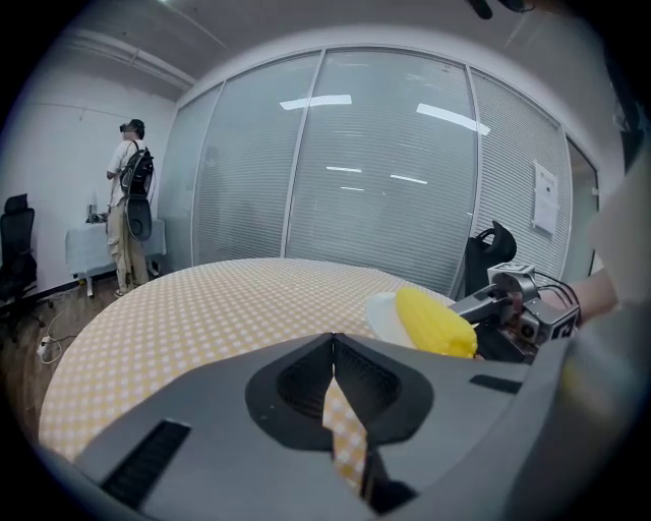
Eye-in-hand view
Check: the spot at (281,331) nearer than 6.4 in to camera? nope
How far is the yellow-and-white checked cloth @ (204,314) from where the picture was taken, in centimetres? Looks like 23.3 cm.
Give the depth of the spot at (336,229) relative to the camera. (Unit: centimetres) The spot at (336,229) sits about 86.6 cm away.
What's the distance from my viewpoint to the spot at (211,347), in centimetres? Roughly 17.3 cm from the viewpoint.
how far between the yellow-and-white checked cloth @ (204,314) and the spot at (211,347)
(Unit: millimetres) Around 89 mm.
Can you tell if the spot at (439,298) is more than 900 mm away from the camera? nope
